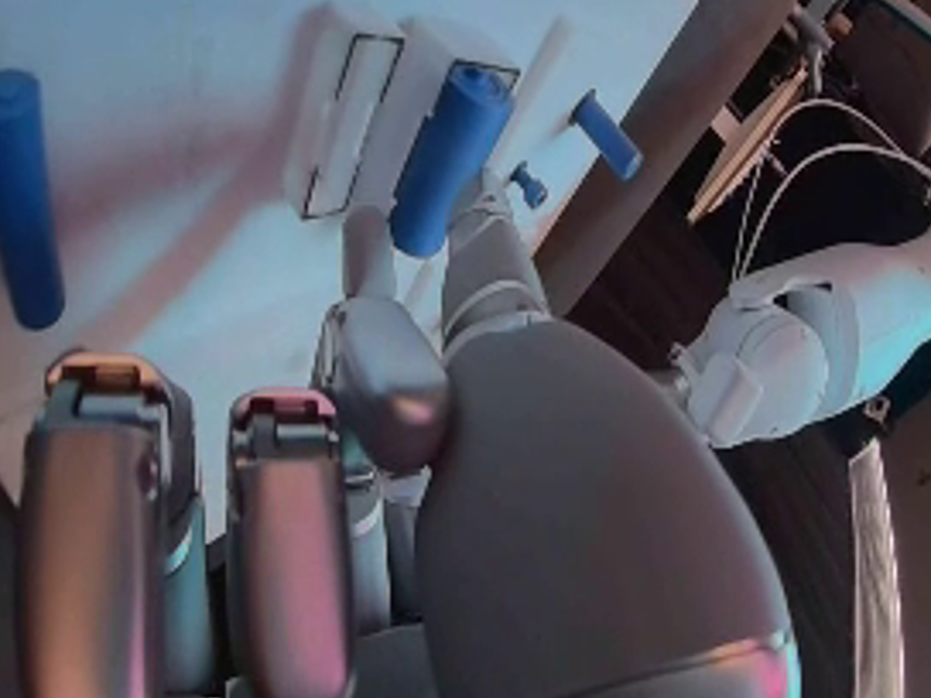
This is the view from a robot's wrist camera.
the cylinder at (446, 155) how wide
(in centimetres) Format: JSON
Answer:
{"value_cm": 2.3}
